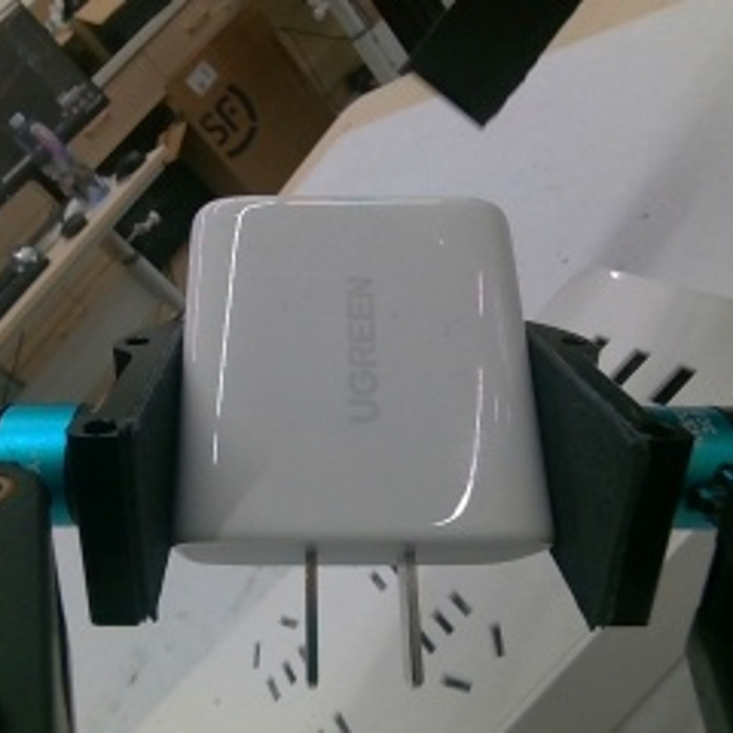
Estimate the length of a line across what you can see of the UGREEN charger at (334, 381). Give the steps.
Real span ≈ 4.3 cm
Edges: (184, 381), (529, 381)
Apparent span = 529 - 184 = 345 px
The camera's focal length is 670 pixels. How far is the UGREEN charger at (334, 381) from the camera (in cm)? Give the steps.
Depth = focal length · real span / apparent span = 670 · 4.3 / 345 = 8.4 cm
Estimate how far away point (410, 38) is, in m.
1.31
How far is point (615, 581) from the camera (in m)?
0.07
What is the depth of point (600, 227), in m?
0.27
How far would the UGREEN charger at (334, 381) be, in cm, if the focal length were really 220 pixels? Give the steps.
Depth = focal length · real span / apparent span = 220 · 4.3 / 345 = 2.7 cm
